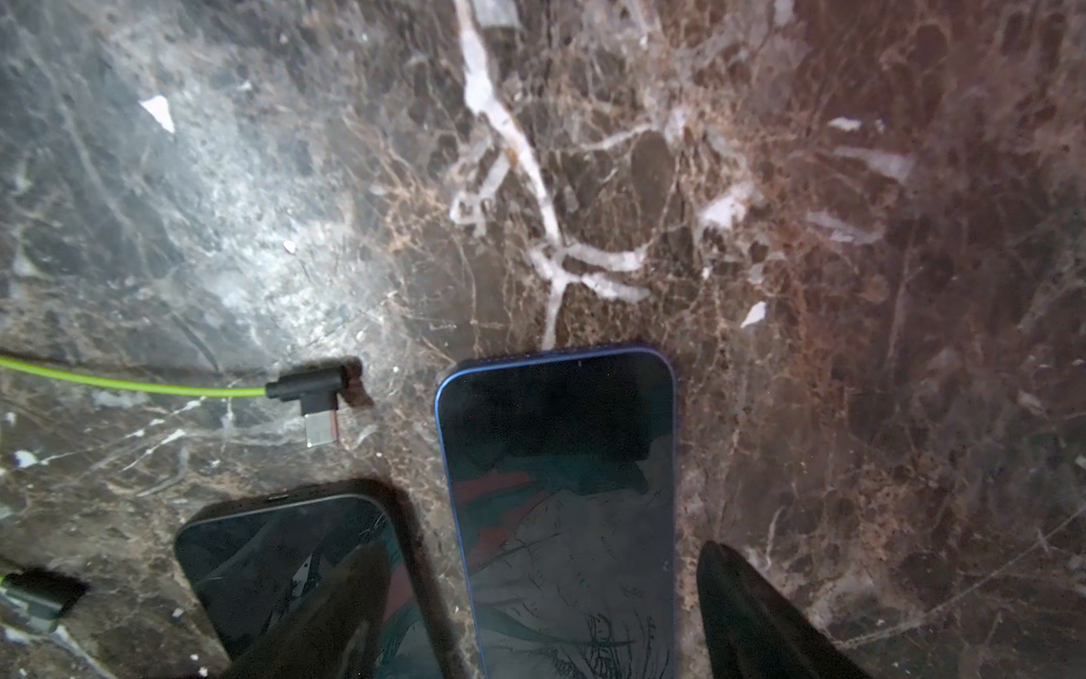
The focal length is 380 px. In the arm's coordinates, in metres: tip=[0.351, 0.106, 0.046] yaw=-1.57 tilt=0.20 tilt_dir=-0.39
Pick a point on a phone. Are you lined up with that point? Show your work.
Phone: at (556, 428)
Where the gripper would land: (533, 490)
Error right in the picture ≈ 0.007 m
Error up in the picture ≈ 0.021 m
Picture right, in the arm's axes = (cos(yaw), sin(yaw)) = (cos(-1.57), sin(-1.57)) = (0.001, -1.000)
Picture up, in the arm's axes = (-sin(yaw), cos(yaw)) = (1.000, 0.001)
Move = error right × picture right + error up × picture up = 0.007 × (0.001, -1.000) + 0.021 × (1.000, 0.001) = (0.021, -0.007) m
New position = tip + move = (0.351, 0.106) + (0.021, -0.007) = (0.372, 0.099) m
Length of the move = √(0.021² + (-0.007)²) = 0.022 m
Lined up (within 0.02 m)? 0.022 ≥ 0.02, so no
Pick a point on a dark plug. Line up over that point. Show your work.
Dark plug: at (314, 387)
Where the gripper would land: (533, 490)
Error right in the picture ≈ -0.062 m
Error up in the picture ≈ 0.035 m
Picture right, in the arm's axes = (cos(yaw), sin(yaw)) = (cos(-1.57), sin(-1.57)) = (0.001, -1.000)
Picture up, in the arm's axes = (-sin(yaw), cos(yaw)) = (1.000, 0.001)
Move = error right × picture right + error up × picture up = -0.062 × (0.001, -1.000) + 0.035 × (1.000, 0.001) = (0.035, 0.062) m
New position = tip + move = (0.351, 0.106) + (0.035, 0.062) = (0.386, 0.168) m
Length of the move = √(0.035² + 0.062²) = 0.071 m
Lined up to begin with (within 0.02 m)? 0.071 ≥ 0.02, so no
